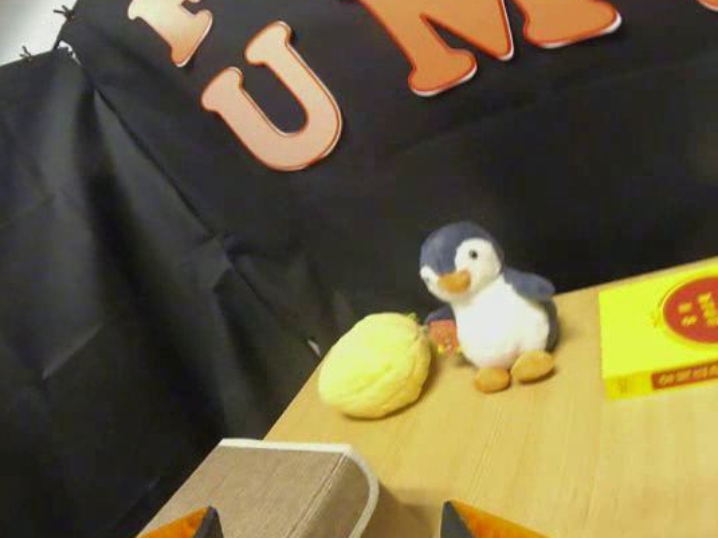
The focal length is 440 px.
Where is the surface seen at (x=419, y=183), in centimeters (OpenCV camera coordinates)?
(10.8, -17.8, 77.1)

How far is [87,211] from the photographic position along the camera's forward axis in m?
0.969

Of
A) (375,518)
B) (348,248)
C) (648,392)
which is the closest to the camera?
(375,518)

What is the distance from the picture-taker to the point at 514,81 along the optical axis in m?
0.578

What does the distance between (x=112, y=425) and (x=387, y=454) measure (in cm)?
70.6

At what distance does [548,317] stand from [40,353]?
1.007 metres

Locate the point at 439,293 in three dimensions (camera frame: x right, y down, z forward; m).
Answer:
(0.098, 0.032, 0.529)

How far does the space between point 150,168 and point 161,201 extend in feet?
0.396

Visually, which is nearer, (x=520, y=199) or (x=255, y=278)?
(x=520, y=199)

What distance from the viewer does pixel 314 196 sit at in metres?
0.917

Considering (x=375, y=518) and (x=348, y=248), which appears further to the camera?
(x=348, y=248)

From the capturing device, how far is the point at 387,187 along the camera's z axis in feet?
2.665

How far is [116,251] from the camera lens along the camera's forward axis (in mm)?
991

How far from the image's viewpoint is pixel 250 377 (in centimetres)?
107.1

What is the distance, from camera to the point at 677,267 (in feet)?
1.829

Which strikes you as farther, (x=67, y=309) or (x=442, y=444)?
(x=67, y=309)

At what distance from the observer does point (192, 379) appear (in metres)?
1.033

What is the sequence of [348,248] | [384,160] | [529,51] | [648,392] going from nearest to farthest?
1. [648,392]
2. [529,51]
3. [384,160]
4. [348,248]

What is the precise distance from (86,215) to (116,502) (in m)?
0.815

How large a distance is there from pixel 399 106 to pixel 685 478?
2.311ft

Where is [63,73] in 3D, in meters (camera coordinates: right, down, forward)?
(-0.871, -0.749, 1.009)

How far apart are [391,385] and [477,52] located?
0.571 m

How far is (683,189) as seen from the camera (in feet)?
1.689
